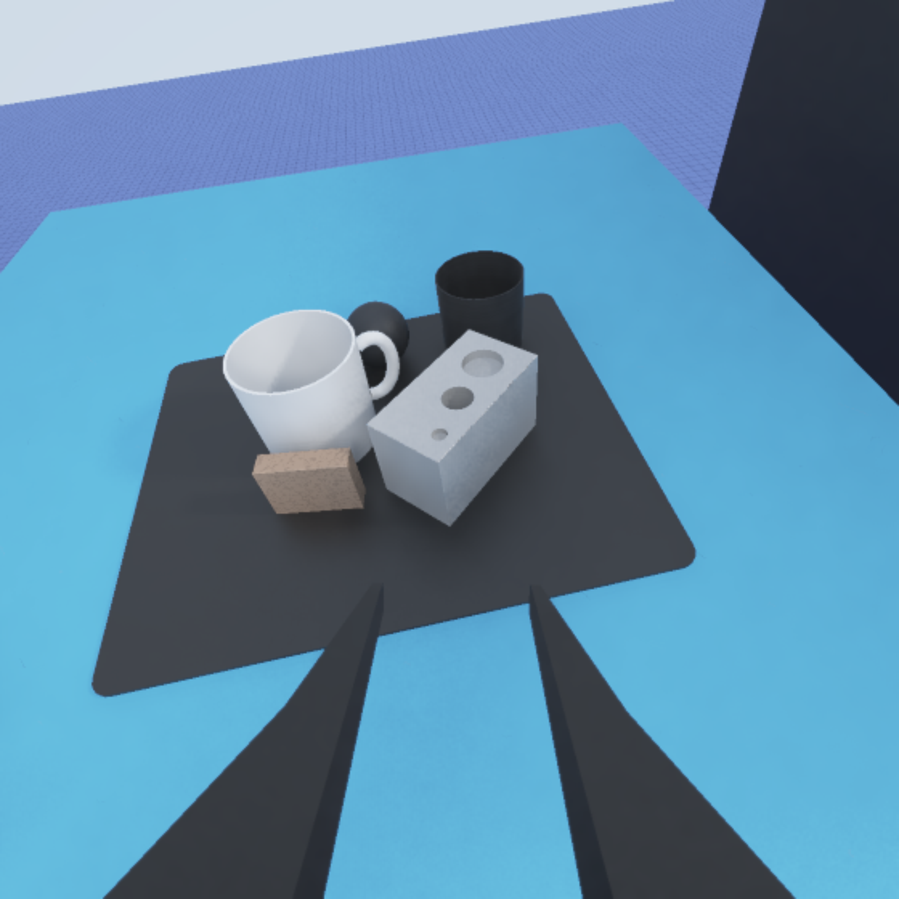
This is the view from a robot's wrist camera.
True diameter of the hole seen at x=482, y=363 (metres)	0.029 m
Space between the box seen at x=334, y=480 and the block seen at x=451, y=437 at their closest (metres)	0.016 m
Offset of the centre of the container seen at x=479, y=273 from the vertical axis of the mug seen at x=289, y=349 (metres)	0.172 m
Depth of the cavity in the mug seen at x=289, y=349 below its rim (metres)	0.086 m
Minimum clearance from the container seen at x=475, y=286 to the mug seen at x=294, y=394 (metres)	0.063 m
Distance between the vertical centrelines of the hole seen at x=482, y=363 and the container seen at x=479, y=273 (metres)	0.117 m
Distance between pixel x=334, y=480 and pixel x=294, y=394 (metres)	0.063 m
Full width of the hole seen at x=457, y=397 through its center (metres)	0.022 m
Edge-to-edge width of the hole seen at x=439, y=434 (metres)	0.010 m
